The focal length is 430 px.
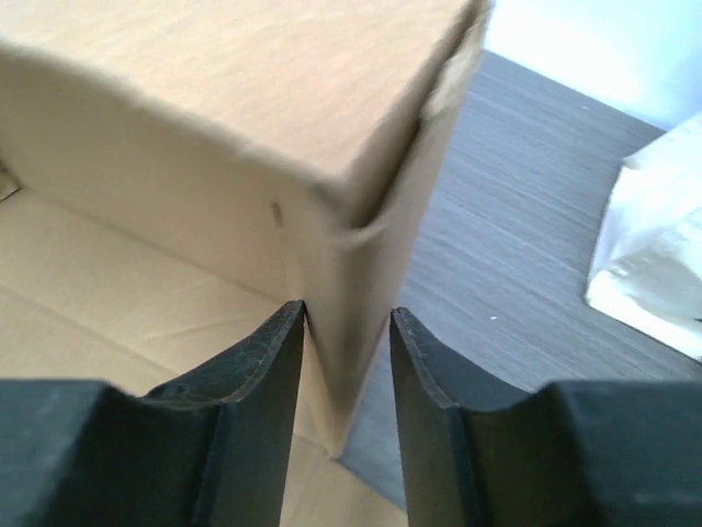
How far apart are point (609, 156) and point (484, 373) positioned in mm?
341

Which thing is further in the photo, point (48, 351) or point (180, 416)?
point (48, 351)

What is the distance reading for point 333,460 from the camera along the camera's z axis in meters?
0.21

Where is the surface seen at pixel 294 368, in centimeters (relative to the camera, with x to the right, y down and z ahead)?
(-1.7, 3.0, 12.2)

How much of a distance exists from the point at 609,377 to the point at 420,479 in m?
0.22

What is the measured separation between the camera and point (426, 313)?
25.7 centimetres

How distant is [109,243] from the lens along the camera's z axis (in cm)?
25.9

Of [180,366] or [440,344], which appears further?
[180,366]

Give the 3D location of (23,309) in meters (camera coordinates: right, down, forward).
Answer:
(-0.179, 0.025, 0.232)

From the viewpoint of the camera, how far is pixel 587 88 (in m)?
0.41

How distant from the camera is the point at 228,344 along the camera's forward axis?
0.23 m

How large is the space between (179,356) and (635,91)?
45.5cm

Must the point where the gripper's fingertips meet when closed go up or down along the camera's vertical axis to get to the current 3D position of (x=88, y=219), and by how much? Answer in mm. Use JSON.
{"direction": "up", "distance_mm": 45}

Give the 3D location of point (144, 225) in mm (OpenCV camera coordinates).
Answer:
(-118, -21, 242)

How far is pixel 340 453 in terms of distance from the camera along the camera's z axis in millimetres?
211

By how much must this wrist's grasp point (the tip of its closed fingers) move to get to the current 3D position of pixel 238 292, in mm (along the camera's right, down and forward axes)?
(-64, -1, 102)

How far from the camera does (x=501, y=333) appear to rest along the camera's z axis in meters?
0.26

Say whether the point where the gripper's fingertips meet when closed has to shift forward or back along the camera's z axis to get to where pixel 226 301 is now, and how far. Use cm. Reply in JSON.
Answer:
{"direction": "forward", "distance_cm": 9.8}

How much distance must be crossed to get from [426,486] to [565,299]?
9.36 inches

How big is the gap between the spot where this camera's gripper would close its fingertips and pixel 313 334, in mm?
15

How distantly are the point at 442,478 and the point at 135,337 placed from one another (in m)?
0.21

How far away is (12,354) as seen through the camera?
21.8 cm

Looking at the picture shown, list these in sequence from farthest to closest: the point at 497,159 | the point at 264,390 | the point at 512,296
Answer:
the point at 497,159 > the point at 512,296 > the point at 264,390

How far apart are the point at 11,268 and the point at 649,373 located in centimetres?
37.6

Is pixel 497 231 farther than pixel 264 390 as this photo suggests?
Yes

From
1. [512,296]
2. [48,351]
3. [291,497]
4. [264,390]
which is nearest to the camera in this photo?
[264,390]

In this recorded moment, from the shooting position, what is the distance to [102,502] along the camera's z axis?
0.04 metres
